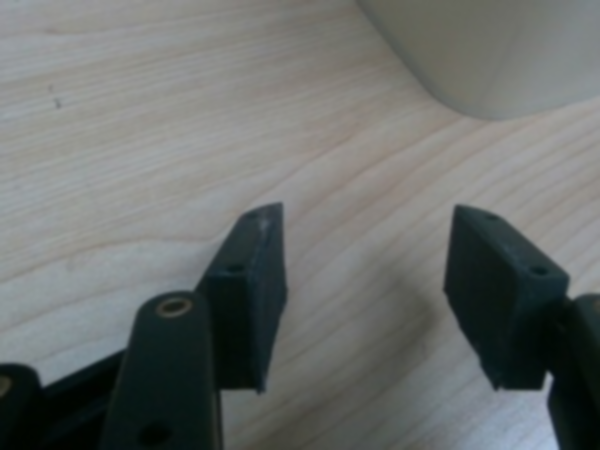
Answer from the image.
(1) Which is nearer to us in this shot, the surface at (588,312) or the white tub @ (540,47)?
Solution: the surface at (588,312)
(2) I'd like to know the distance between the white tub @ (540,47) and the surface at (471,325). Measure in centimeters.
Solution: 9.1 centimeters
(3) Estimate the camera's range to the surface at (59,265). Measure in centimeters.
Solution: 11.5 centimeters
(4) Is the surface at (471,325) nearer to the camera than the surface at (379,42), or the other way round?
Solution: the surface at (471,325)
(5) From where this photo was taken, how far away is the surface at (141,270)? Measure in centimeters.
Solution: 11.5 centimeters
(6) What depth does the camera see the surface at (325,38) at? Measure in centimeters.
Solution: 16.5 centimeters
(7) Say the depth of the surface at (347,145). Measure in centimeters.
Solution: 13.8 centimeters
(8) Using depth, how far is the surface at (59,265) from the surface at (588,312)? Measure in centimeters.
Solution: 12.3 centimeters
